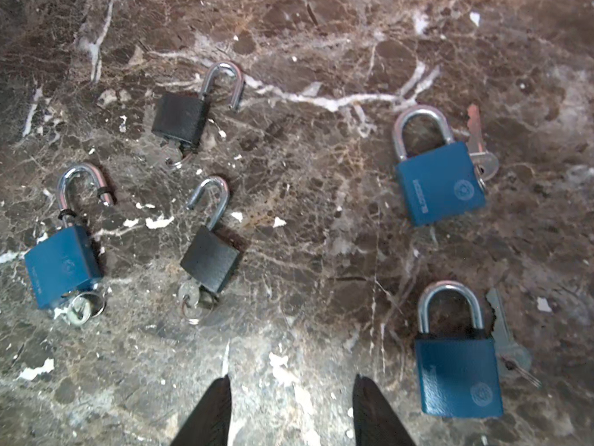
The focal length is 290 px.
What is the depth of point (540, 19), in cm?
16.5
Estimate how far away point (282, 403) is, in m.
0.17
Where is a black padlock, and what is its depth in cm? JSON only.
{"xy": [178, 124], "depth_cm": 19.2}
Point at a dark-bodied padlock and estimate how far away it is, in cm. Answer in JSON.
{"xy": [454, 362], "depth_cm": 14.5}
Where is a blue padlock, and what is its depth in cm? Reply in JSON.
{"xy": [61, 262], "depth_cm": 19.5}
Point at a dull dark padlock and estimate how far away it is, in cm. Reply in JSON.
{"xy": [210, 258], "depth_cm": 17.7}
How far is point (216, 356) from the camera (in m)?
0.18
